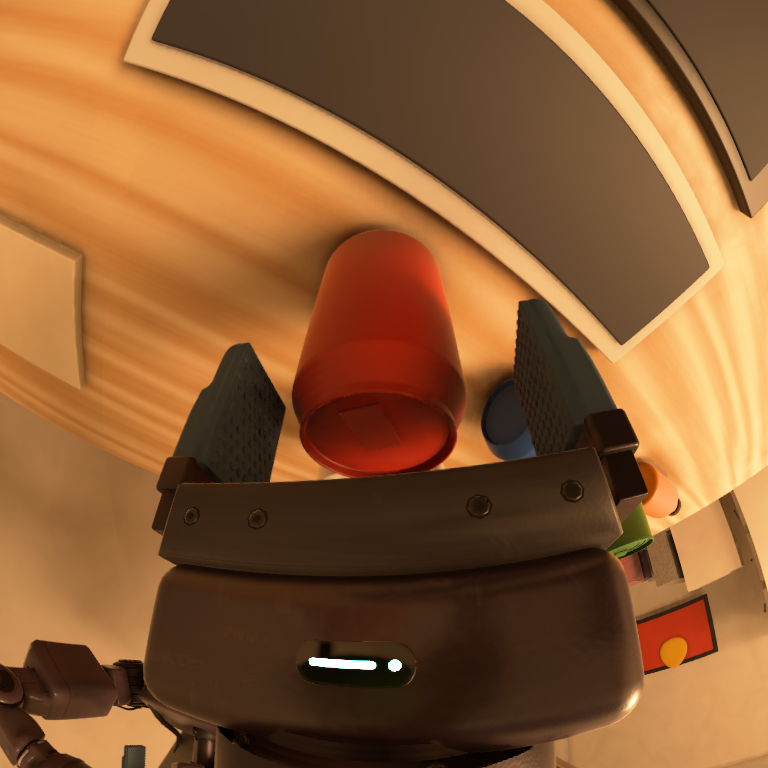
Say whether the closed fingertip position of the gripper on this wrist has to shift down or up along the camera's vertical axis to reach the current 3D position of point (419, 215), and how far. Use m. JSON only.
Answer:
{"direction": "up", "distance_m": 0.082}

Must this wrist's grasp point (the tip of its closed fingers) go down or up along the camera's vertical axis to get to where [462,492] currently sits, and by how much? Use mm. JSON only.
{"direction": "down", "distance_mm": 29}

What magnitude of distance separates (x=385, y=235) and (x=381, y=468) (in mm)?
111

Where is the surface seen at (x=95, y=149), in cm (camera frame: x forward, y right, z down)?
(13.1, -17.2, -14.0)

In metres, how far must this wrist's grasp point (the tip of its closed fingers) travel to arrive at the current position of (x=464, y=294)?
0.108

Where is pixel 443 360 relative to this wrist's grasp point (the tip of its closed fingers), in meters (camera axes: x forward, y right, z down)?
(-0.016, 0.018, 0.001)

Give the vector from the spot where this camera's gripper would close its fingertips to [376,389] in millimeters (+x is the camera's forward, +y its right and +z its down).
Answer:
(-28, -3, 11)

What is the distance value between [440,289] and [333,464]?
0.089 metres

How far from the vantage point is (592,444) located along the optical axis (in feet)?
0.231

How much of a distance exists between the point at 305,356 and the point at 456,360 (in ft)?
0.174

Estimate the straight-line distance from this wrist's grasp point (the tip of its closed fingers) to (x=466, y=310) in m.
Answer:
0.113

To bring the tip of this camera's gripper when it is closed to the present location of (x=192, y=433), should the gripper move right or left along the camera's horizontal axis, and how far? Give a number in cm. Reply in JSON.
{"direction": "left", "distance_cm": 5.8}

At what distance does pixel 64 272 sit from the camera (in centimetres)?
17.7

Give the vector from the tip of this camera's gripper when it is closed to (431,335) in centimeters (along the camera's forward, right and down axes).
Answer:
(-1.1, 1.5, -0.7)

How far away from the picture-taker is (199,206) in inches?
6.68

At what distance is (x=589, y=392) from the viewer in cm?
7.9

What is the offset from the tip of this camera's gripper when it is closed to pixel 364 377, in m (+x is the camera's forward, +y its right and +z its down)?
(-0.025, -0.007, 0.007)

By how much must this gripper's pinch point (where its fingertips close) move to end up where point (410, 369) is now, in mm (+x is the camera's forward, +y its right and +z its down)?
(-23, 7, 5)

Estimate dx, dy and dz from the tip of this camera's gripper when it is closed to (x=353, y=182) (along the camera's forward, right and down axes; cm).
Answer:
(3.5, -1.7, -9.6)

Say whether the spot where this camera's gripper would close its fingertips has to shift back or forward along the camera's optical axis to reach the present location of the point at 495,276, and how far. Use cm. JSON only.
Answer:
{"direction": "forward", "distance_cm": 7.4}
